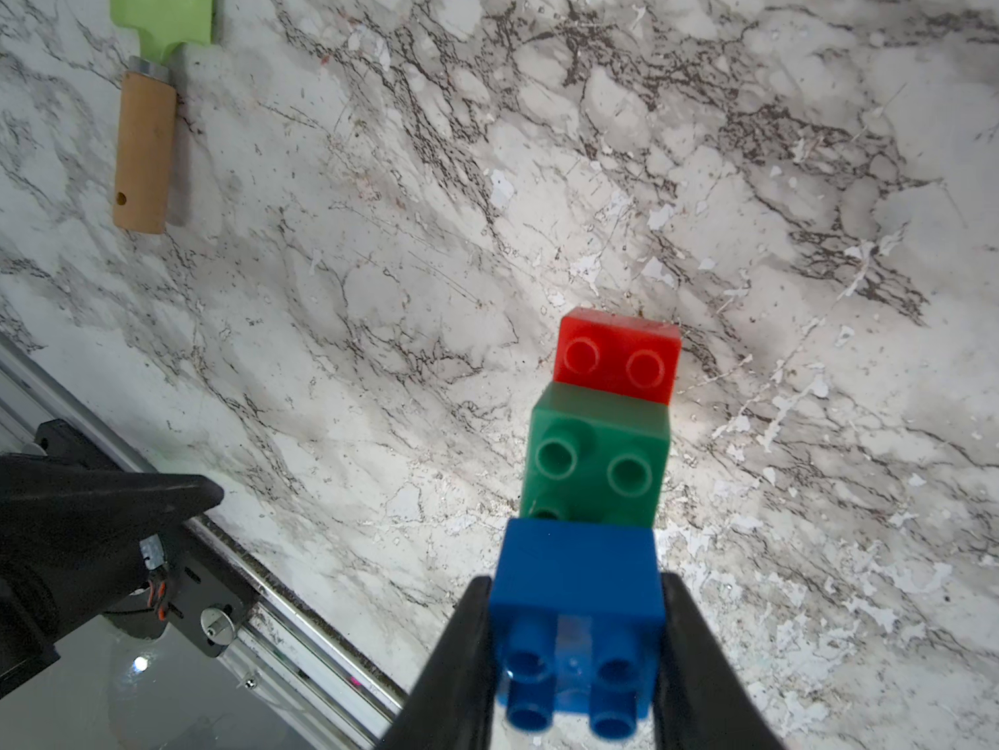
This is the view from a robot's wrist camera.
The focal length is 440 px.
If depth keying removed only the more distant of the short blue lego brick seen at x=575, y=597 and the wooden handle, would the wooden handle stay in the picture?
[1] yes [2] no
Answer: [2]
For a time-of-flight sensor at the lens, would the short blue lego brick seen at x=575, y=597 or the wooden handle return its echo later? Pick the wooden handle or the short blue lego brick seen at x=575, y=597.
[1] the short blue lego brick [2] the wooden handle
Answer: [2]
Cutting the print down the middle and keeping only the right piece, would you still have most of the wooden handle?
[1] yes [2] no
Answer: [2]
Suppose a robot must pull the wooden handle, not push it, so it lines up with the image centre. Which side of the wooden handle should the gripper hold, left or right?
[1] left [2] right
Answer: [2]
